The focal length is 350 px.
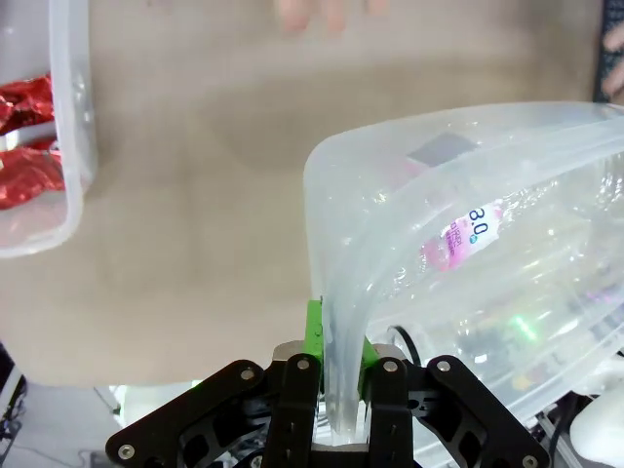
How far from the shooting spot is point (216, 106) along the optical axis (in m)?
0.284

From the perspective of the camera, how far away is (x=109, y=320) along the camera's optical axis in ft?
1.178

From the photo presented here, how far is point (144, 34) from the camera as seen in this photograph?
9.49 inches

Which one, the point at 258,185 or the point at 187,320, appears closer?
the point at 258,185

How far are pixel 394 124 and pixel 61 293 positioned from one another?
0.404m

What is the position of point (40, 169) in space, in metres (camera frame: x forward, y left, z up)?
(0.231, 0.228, 0.059)

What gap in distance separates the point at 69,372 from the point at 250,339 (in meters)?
0.273

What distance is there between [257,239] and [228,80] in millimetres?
155

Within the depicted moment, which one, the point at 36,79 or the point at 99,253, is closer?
the point at 36,79

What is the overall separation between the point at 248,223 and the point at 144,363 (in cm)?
23.6

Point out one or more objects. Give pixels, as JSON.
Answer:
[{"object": "pink label", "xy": [458, 234]}]

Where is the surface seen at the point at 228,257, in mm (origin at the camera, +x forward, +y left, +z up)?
(351, 84, -19)

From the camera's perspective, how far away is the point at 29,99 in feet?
0.673

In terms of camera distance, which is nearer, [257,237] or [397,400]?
[397,400]

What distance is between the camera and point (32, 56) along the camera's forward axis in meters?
0.219

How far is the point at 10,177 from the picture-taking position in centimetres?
22.1

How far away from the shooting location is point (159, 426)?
0.080 meters

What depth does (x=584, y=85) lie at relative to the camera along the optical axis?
0.332 metres
